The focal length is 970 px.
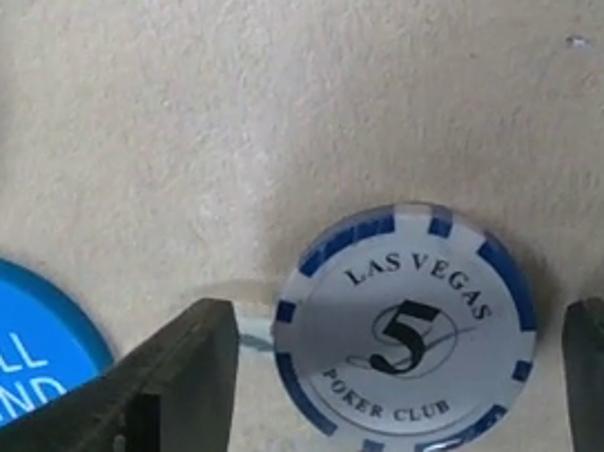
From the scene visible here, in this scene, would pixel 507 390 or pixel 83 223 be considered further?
pixel 83 223

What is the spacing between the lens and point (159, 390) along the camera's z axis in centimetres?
10.7

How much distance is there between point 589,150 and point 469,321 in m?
0.031

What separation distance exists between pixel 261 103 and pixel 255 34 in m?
0.011

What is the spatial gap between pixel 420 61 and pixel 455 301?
1.42 inches

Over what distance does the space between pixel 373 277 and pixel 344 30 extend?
0.119 ft

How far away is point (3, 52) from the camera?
15.9cm

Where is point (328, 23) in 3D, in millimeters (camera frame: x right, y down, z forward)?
(4, -29, 140)

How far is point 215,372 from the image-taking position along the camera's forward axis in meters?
0.134

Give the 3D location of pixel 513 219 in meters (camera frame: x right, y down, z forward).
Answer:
(0.032, -0.001, 0.145)

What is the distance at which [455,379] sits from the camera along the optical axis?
0.482ft

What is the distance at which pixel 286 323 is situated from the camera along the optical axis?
0.484 ft

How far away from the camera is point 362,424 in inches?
5.93

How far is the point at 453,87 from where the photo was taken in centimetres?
13.8

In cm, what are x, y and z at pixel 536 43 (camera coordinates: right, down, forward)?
(3.3, -2.5, 13.2)

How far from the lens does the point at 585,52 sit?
13.0 centimetres

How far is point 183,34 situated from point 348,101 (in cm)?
2.7

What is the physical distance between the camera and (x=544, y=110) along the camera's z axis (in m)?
0.136

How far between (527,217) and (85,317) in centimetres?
8.3

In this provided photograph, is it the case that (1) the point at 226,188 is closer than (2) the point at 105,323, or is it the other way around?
(1) the point at 226,188
